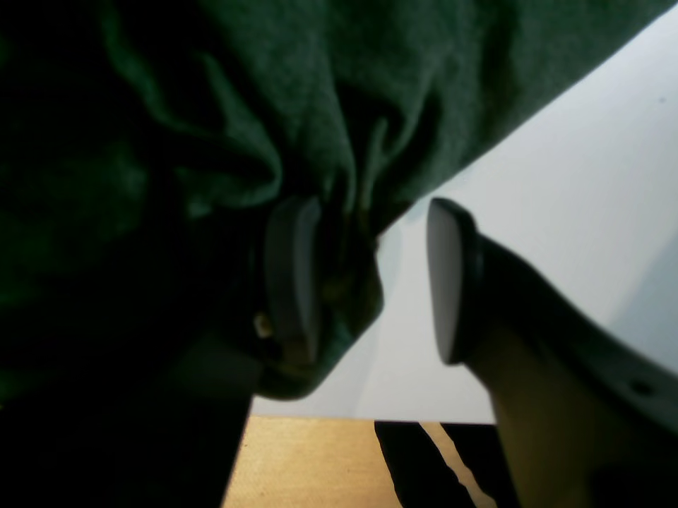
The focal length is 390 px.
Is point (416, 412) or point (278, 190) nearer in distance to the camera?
point (278, 190)

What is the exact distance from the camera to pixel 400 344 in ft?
0.50

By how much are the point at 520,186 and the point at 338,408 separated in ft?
0.36

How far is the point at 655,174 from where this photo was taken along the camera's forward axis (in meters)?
0.15

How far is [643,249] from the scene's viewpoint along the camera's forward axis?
0.16 m

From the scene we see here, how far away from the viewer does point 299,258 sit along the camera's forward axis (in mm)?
91

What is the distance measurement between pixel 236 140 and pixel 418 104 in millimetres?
51

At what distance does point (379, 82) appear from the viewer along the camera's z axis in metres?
0.11

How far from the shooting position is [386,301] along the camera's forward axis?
144 millimetres

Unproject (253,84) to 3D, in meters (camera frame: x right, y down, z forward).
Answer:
(-0.023, -0.046, 0.107)

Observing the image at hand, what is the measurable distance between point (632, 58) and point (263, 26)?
0.421ft

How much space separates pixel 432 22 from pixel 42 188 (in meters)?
0.11

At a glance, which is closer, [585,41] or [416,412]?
[585,41]

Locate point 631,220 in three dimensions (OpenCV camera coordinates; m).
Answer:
(0.126, -0.014, 0.156)

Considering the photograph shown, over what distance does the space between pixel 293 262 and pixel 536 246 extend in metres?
0.11

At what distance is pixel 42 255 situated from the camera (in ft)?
0.36

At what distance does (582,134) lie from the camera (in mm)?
135

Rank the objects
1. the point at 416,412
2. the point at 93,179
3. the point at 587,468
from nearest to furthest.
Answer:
the point at 587,468
the point at 93,179
the point at 416,412

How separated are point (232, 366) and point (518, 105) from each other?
4.25 inches

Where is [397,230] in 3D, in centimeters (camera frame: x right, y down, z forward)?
(1.9, -0.8, 12.3)

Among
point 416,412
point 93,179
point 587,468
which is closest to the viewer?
point 587,468

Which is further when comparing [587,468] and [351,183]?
[351,183]

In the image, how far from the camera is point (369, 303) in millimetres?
124
